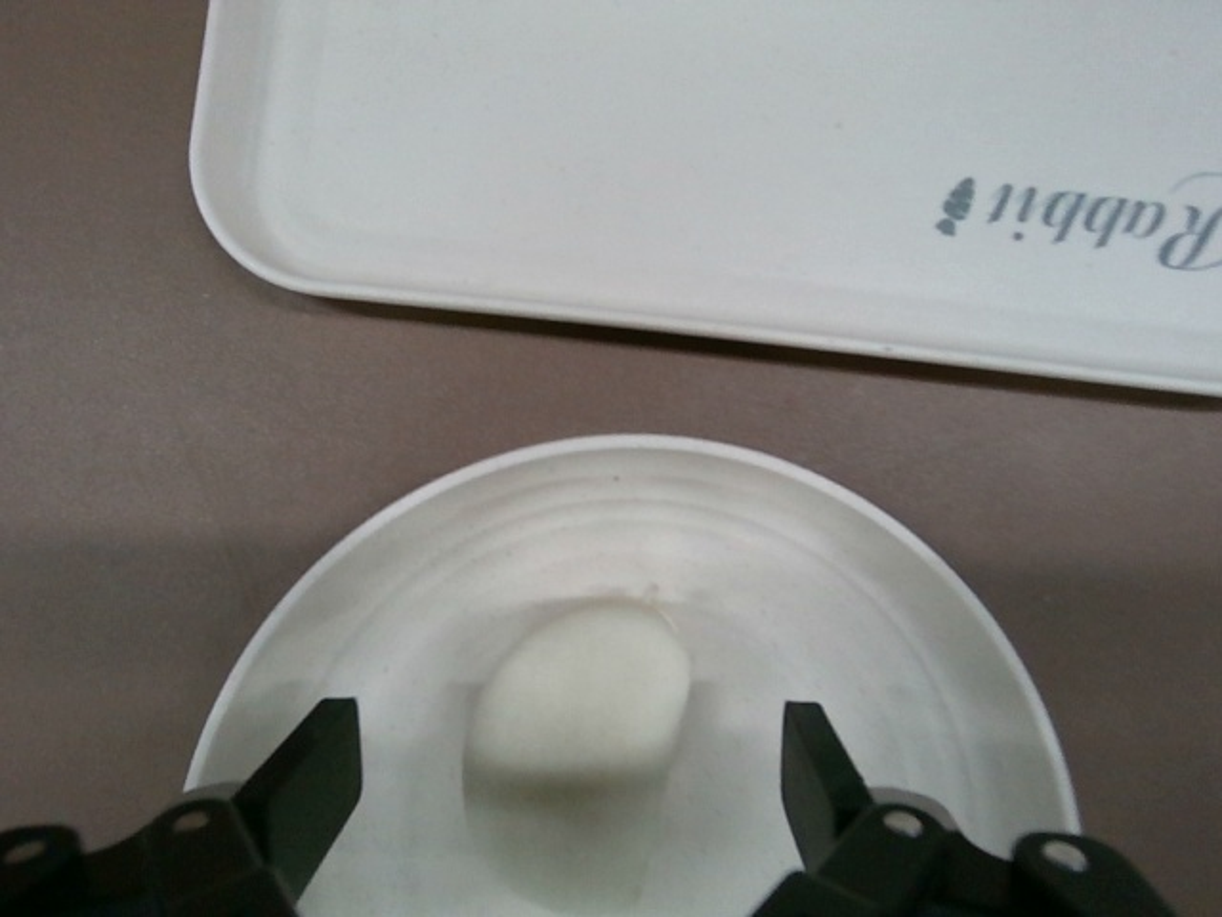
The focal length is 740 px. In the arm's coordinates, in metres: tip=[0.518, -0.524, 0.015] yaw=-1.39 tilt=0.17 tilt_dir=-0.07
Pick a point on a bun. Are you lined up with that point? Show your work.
Bun: pixel (577, 694)
Spot straight below the gripper: (571, 736)
Gap right in the picture ≈ 0.002 m
Gap up in the picture ≈ 0.010 m
Picture right, in the arm's axes = (cos(yaw), sin(yaw)) = (cos(-1.39), sin(-1.39)) = (0.180, -0.984)
Picture up, in the arm's axes = (-sin(yaw), cos(yaw)) = (0.984, 0.180)
Move = gap right × picture right + gap up × picture up = 0.002 × (0.180, -0.984) + 0.010 × (0.984, 0.180) = (0.010, 0.000) m
Goal = tip + move = (0.518, -0.524) + (0.010, 0.000) = (0.528, -0.524) m
Length of the move = √(0.010² + 0.000²) = 0.010 m
Lined up (within 0.02 m)? 0.010 < 0.02, so yes
